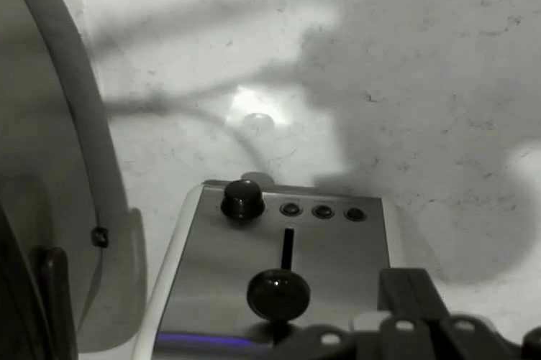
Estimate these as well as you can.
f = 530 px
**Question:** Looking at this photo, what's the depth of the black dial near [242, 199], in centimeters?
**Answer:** 34.4 cm

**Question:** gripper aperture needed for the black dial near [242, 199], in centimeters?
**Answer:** 2.8 cm

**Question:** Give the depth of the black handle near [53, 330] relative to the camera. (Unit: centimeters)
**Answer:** 32.2 cm

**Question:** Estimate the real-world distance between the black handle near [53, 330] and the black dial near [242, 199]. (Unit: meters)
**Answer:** 0.141 m

